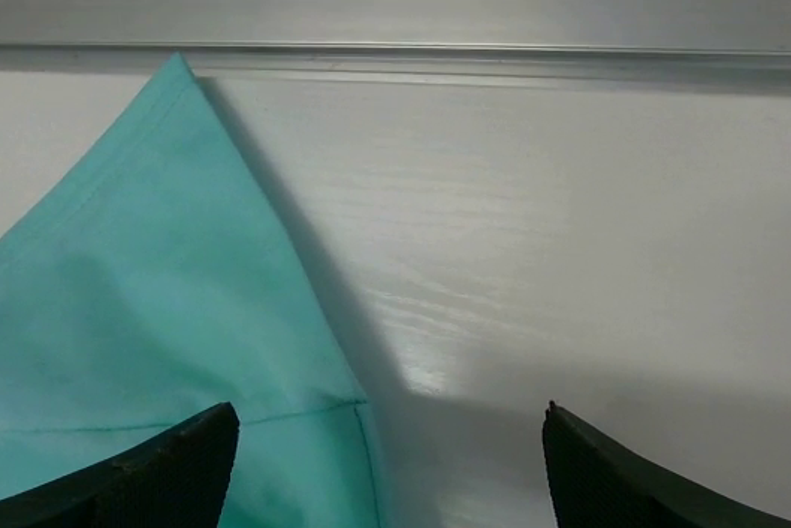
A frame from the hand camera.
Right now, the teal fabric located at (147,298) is 0.111m from the gripper tips.
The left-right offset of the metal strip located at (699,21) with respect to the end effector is 0.085m to the right.
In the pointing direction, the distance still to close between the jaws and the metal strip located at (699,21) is 0.091m.
